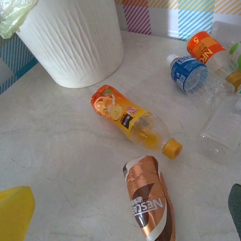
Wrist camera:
Approach-axis distance from fingertips to the orange juice bottle located at (130, 120), please. Answer: 239 mm
